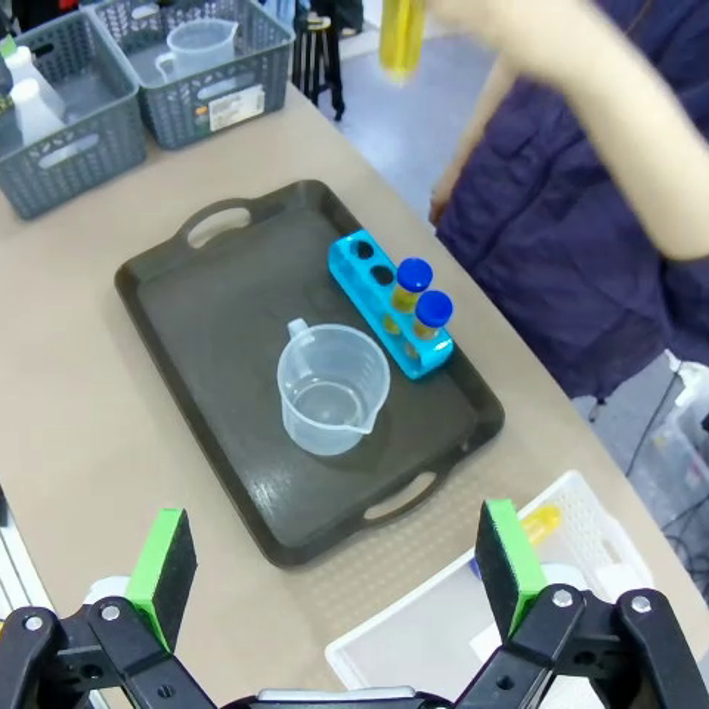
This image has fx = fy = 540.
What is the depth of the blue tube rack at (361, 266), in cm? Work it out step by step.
True size: about 17.4 cm
Opposite edges: (342, 238), (436, 367)
Size in the image = sqrt((436 - 342)^2 + (367 - 238)^2) = 160 px
Depth = focal length * true size / size in the image = 540 * 17.4 / 160 = 58.7 cm
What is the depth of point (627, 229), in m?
0.468
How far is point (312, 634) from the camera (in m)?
0.469
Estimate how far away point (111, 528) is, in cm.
49.8
